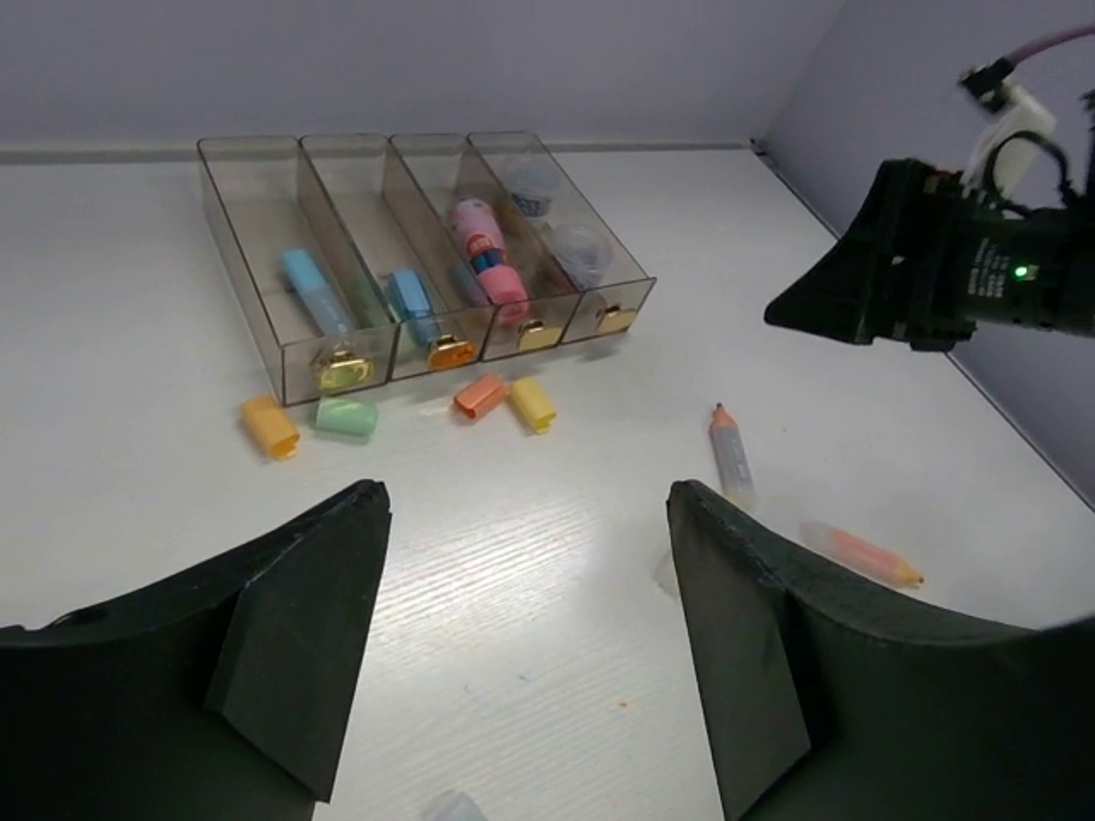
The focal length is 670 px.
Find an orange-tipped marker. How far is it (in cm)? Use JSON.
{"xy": [834, 543], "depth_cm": 53.6}
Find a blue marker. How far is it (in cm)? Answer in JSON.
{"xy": [310, 283], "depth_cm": 51.4}
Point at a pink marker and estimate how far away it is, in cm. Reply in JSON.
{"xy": [473, 223], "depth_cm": 58.4}
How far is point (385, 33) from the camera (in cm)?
61.5
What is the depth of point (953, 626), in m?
0.067
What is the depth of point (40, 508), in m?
0.376
